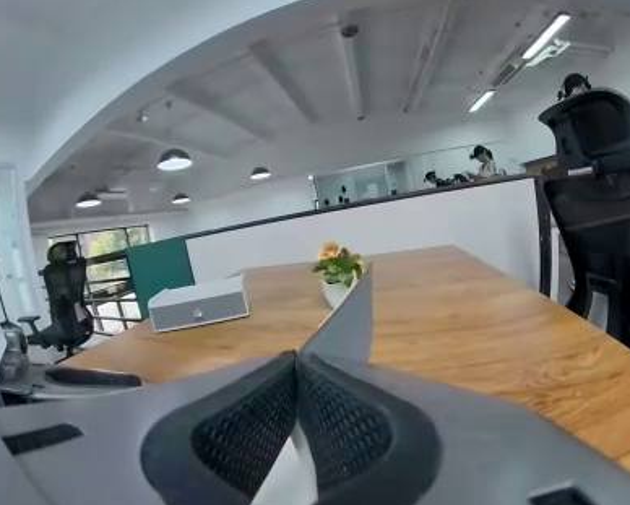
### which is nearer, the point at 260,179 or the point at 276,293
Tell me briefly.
It looks like the point at 276,293 is nearer.

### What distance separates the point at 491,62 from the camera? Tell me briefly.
Around 3.33 m.

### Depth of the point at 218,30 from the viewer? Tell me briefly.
Depth: 1.08 m.

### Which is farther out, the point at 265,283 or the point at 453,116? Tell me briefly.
The point at 453,116 is further.

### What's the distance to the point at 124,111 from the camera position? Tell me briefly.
Around 1.53 m.

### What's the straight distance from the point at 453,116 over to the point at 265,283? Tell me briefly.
approx 6.09 m

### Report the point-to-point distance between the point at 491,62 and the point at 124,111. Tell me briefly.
Best guess: 5.86 m.

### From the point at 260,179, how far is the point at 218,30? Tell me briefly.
I get 5.01 m.

